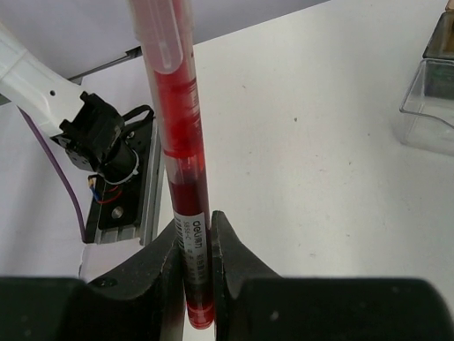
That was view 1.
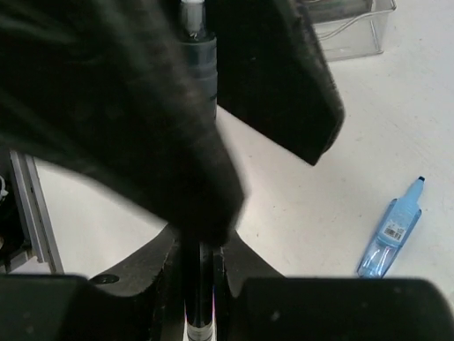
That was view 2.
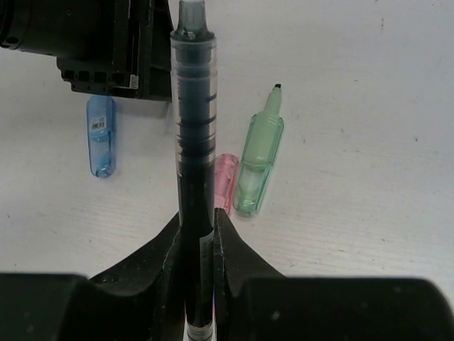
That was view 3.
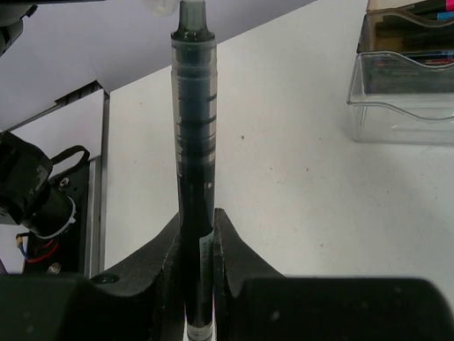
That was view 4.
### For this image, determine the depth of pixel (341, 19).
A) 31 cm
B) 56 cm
B) 56 cm

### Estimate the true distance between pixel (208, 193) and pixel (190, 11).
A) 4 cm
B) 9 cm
A) 4 cm

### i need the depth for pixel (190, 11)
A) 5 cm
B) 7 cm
B) 7 cm

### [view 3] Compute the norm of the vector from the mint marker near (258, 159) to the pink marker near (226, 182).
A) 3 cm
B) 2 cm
A) 3 cm

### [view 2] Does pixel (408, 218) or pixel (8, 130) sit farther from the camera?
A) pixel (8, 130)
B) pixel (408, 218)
B) pixel (408, 218)

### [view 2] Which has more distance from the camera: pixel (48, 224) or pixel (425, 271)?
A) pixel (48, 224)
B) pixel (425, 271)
A) pixel (48, 224)

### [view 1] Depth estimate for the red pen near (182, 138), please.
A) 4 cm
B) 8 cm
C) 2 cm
B) 8 cm

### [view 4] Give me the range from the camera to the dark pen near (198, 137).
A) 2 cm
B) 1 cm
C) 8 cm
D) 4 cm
C) 8 cm

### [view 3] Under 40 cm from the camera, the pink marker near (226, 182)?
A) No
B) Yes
B) Yes

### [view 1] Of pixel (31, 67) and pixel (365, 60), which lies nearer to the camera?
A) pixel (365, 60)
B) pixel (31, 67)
B) pixel (31, 67)

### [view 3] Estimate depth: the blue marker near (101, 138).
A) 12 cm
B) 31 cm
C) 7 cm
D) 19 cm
B) 31 cm

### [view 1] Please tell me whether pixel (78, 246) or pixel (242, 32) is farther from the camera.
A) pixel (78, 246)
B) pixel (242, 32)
B) pixel (242, 32)

